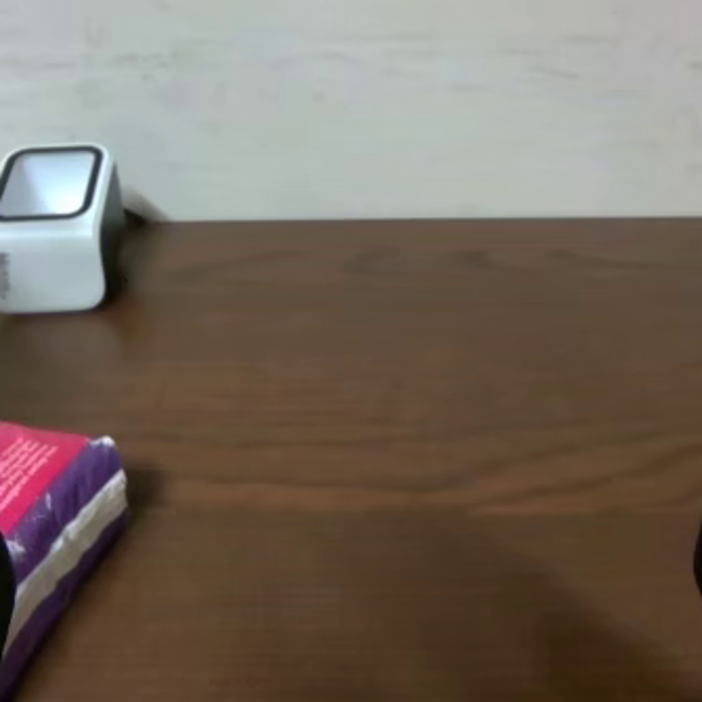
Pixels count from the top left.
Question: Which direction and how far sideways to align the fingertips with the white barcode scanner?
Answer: 7.8 inches left

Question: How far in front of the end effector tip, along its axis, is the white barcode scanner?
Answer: 14.4 inches

